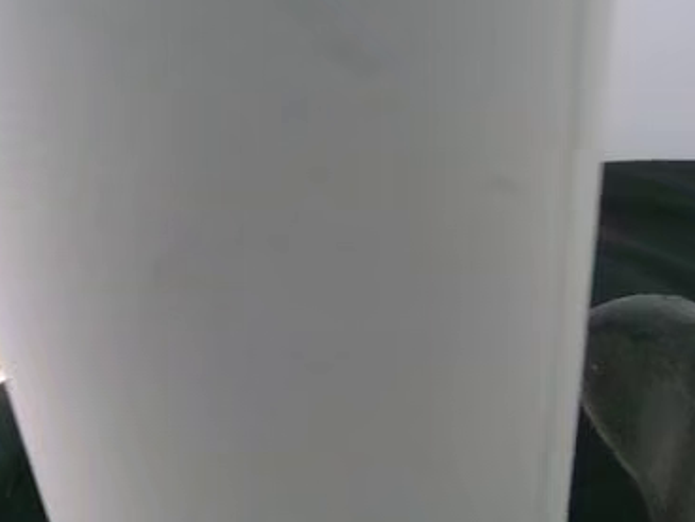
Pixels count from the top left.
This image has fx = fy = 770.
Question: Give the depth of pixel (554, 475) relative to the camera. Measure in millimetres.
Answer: The depth is 63 mm.

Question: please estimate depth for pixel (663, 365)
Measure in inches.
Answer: About 3.1 in.

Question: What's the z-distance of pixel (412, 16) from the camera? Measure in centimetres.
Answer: Estimated at 4.1 cm.

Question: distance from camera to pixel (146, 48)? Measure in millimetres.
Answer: Depth: 42 mm.

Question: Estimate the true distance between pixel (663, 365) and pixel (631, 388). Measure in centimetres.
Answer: Just about 0.4 cm.

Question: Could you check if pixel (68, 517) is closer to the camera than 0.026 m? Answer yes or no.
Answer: No.

